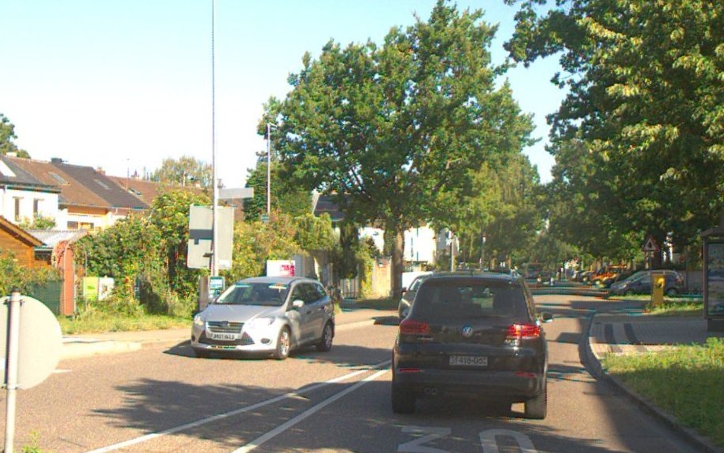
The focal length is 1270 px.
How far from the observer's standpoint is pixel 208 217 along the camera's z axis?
34.8 m

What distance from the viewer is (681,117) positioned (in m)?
17.9

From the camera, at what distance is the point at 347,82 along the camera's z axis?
194 feet

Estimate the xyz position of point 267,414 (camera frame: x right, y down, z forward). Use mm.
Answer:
(-1053, 1998, 14111)

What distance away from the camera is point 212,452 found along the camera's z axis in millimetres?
10983

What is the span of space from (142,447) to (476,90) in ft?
160

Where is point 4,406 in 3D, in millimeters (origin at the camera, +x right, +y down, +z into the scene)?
(-4024, 1917, 14124)

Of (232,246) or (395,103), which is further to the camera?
(395,103)

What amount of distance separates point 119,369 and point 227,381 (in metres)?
2.52

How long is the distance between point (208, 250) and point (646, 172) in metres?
18.7

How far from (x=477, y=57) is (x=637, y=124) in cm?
3973

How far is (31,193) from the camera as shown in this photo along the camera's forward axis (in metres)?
68.9

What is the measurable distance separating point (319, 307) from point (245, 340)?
6.55 feet

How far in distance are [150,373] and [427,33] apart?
40.9m

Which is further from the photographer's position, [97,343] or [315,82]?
[315,82]

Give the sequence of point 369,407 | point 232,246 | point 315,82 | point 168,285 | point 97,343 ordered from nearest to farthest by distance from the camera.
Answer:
point 97,343, point 369,407, point 232,246, point 168,285, point 315,82

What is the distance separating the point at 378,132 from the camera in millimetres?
59698

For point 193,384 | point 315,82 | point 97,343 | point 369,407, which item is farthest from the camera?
point 315,82

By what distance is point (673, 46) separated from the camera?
1780 cm

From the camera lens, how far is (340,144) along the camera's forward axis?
60.8 metres

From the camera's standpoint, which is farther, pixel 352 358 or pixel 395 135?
pixel 395 135

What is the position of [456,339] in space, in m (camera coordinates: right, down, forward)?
(1.06, 1.21, 14.17)

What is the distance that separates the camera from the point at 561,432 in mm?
13237
